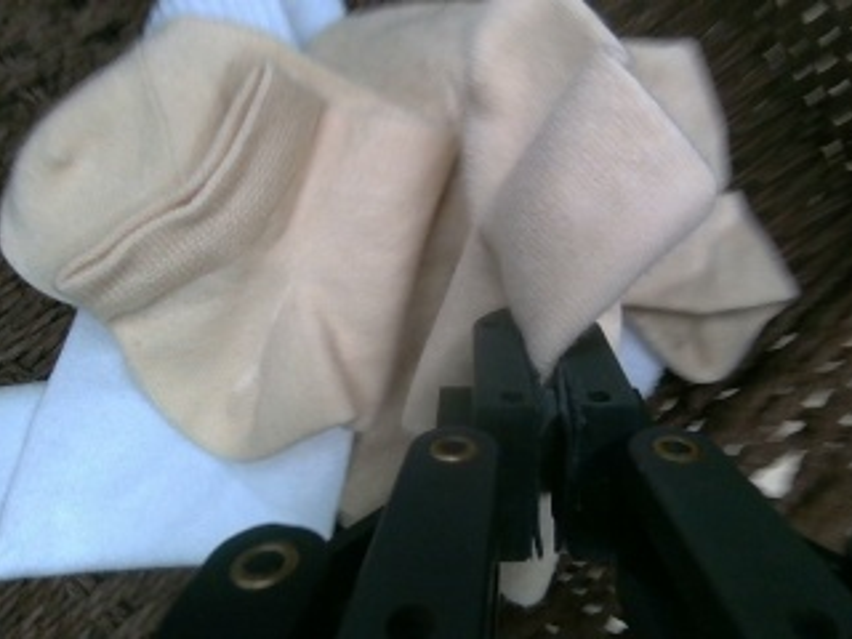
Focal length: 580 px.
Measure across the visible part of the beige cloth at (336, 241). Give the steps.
Physical size: about 18.3 cm
Edges: (113, 328), (712, 97)
Size in the image = sqrt((712 - 113)^2 + (328 - 97)^2) = 642 px
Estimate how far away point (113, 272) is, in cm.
12.9
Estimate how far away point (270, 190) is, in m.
0.138
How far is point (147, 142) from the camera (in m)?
0.129
